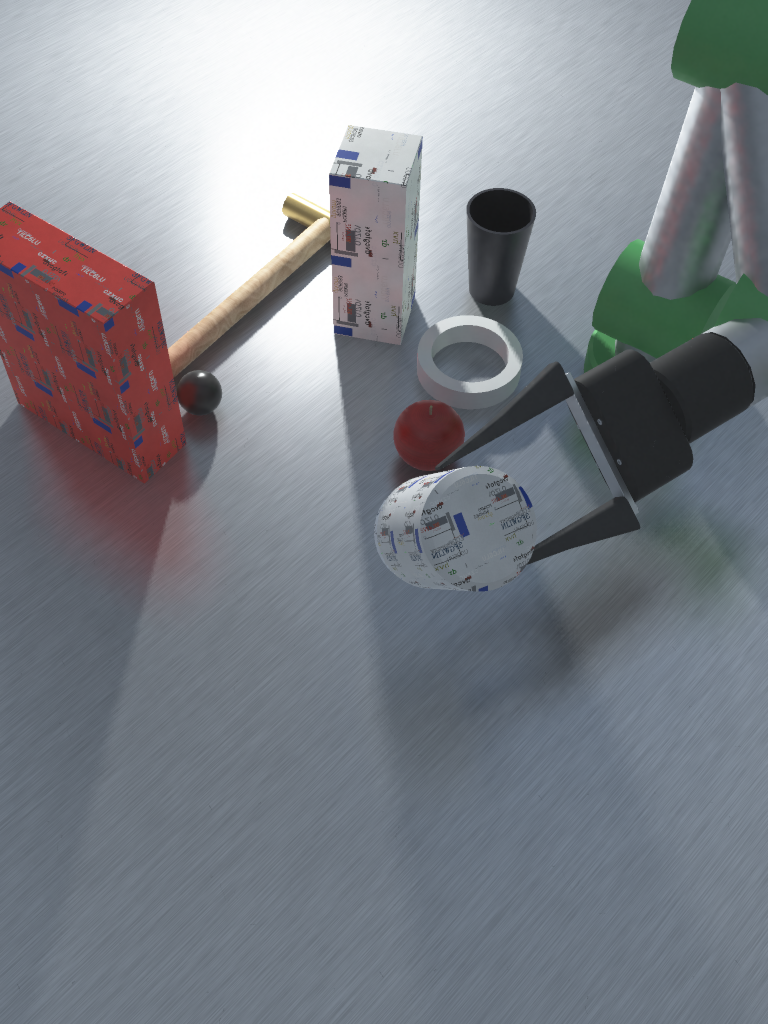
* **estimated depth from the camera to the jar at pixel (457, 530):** 790 mm.
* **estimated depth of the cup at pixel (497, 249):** 1135 mm.
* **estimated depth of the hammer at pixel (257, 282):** 1187 mm.
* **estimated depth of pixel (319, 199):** 1300 mm.
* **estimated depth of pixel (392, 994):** 814 mm.
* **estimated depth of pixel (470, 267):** 1182 mm.
